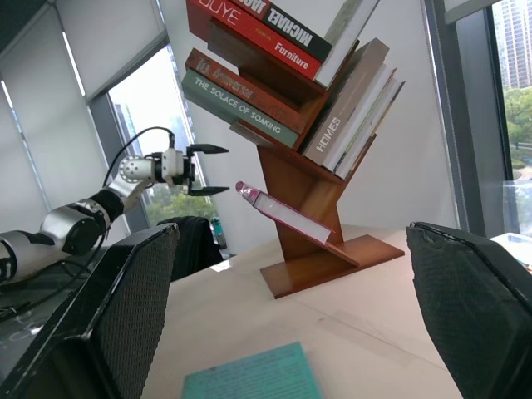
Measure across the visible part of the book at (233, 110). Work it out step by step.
Actual span ≈ 20.1 cm
Edges: (182, 80), (291, 145)
Span in pixels = sqrt((291 - 182)^2 + (145 - 80)^2) = 127 px
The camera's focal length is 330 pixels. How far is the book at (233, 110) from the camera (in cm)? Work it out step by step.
Depth = focal length * actual span / span in pixels = 330 * 20.1 / 127 = 52.2 cm
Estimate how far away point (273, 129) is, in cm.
53.7
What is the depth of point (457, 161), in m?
0.852
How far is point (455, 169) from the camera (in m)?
0.858
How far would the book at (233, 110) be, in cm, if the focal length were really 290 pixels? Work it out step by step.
Depth = focal length * actual span / span in pixels = 290 * 20.1 / 127 = 45.9 cm
